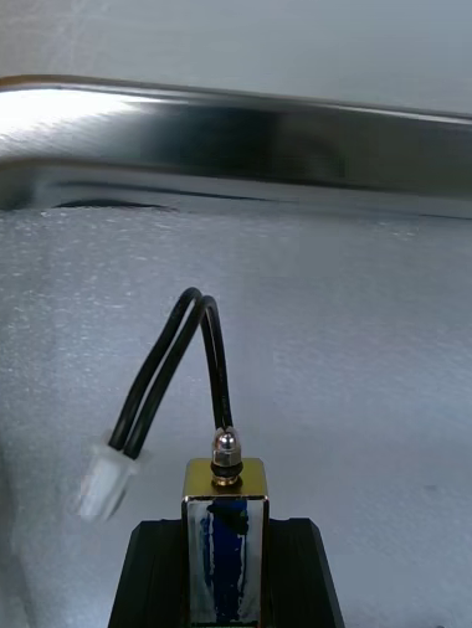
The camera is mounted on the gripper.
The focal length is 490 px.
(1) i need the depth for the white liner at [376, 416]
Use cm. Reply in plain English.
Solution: Relative to the camera, the white liner at [376, 416] sits at a depth of 12 centimeters.
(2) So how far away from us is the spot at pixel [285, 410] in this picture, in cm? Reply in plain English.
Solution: The camera is separated from the spot at pixel [285, 410] by 12 centimeters.
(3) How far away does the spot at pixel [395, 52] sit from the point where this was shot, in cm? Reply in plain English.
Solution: In camera coordinates, the spot at pixel [395, 52] has a depth of 10 centimeters.
